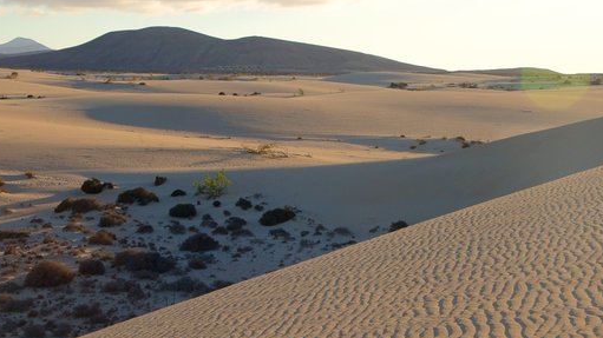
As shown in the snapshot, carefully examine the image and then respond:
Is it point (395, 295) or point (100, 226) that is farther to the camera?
point (100, 226)

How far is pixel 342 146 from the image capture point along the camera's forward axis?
119ft

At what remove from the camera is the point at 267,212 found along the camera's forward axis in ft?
67.9

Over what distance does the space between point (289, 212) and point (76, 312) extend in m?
8.34

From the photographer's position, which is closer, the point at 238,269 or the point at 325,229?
the point at 238,269

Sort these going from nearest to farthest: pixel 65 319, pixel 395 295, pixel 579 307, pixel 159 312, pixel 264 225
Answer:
pixel 579 307, pixel 395 295, pixel 159 312, pixel 65 319, pixel 264 225

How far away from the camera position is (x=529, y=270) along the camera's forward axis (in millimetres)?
9525

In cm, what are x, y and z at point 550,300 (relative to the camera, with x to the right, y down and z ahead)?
(278, 147, 809)

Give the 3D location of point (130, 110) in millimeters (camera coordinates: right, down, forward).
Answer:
(-11126, -3839, 45962)

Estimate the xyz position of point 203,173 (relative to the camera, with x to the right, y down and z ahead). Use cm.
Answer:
(-343, 16, 2483)

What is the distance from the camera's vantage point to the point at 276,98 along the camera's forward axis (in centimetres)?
5405

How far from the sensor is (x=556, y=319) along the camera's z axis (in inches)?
293

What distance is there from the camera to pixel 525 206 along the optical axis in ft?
47.0

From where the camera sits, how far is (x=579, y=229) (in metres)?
11.4

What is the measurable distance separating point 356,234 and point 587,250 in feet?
33.4

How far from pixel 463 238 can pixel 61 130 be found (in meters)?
26.6

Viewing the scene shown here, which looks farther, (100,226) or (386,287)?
(100,226)

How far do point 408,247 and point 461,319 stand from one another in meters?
4.50

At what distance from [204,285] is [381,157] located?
18.6 meters

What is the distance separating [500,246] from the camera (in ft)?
36.8

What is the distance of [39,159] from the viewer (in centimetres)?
2526

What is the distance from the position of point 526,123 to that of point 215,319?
136 feet

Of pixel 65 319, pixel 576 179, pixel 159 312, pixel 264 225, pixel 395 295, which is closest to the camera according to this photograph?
pixel 395 295
